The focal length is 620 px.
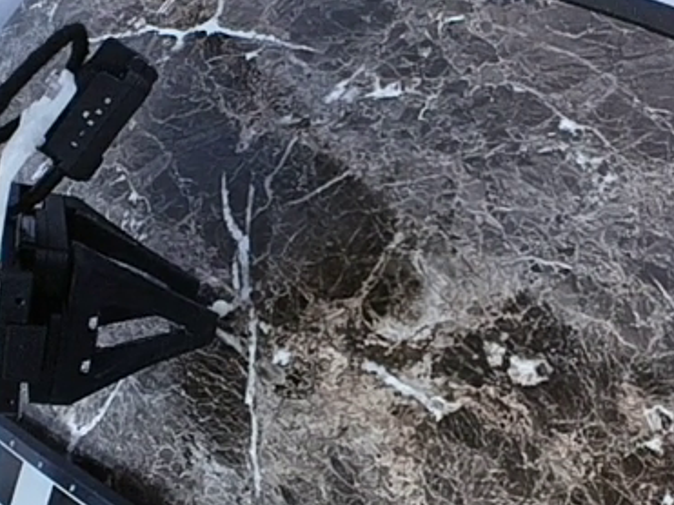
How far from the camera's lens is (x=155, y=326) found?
0.320m

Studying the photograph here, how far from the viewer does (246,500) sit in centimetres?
25.7

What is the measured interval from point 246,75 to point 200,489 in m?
0.236

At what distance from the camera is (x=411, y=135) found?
293 millimetres

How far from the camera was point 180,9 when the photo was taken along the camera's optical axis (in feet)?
1.409

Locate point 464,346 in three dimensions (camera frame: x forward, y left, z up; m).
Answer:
(0.243, -0.051, -0.037)

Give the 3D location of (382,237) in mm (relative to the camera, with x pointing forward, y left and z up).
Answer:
(279, -20, 7)

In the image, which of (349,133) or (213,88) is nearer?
(349,133)

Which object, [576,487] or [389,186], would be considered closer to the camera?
[576,487]

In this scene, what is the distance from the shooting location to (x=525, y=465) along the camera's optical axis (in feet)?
0.701

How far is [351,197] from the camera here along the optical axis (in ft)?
0.965

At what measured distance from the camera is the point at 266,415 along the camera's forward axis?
270 millimetres

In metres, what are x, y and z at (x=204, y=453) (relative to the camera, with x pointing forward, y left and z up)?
(0.276, 0.062, -0.093)

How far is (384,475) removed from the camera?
0.774 feet

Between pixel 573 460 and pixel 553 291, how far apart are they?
66mm

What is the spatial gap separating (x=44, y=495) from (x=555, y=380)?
0.262 m

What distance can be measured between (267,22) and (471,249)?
21.2 centimetres

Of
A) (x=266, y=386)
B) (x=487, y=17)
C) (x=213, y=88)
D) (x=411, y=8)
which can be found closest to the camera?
(x=266, y=386)

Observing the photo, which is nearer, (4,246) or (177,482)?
(4,246)

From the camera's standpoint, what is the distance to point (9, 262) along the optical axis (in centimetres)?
20.8

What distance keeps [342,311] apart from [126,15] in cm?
34.1

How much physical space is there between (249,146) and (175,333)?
0.119 m

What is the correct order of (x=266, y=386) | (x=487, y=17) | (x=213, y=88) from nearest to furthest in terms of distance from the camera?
(x=266, y=386) < (x=487, y=17) < (x=213, y=88)
